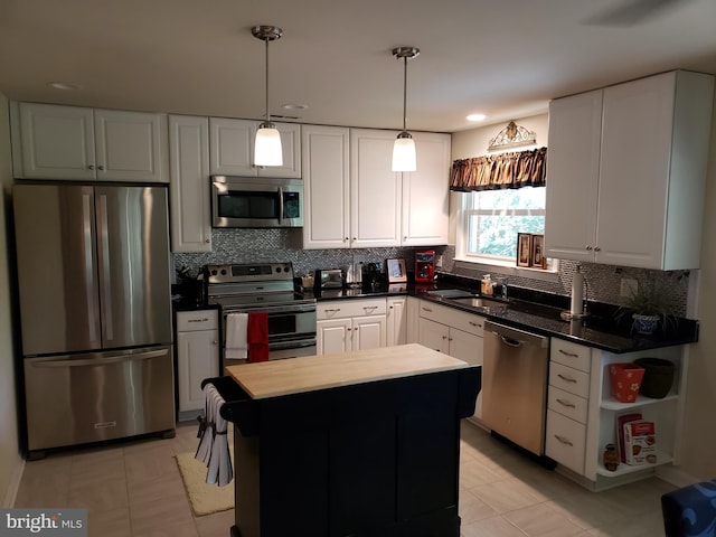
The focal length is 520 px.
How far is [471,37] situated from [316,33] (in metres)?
0.65

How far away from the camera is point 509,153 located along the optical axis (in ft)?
13.3

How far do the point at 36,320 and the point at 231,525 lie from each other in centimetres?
180

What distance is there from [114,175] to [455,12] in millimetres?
2780

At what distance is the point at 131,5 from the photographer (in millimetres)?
1858

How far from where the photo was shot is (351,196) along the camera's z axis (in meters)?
4.55

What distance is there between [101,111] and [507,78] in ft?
8.94

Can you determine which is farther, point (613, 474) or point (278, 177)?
point (278, 177)

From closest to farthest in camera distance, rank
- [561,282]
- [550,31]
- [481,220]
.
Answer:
[550,31]
[561,282]
[481,220]

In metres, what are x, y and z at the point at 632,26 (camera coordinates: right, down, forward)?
(1.07, -0.94, 2.03)

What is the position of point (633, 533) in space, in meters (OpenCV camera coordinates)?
(1.38, 1.32, 2.60)

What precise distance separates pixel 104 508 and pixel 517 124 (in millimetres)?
3756

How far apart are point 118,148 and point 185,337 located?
56.6 inches

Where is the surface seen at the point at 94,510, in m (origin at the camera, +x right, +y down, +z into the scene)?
(-1.42, 1.31, 2.81)

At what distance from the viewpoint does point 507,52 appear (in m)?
2.38

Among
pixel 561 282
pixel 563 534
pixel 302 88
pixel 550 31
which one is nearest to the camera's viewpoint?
pixel 550 31

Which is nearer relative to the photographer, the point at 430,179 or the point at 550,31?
the point at 550,31

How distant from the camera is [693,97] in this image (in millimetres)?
2727

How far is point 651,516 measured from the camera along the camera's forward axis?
275cm

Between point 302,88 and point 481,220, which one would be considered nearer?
point 302,88

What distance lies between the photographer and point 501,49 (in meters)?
2.34

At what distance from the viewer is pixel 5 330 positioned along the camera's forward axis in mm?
3025

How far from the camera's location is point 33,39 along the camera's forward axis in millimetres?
2219
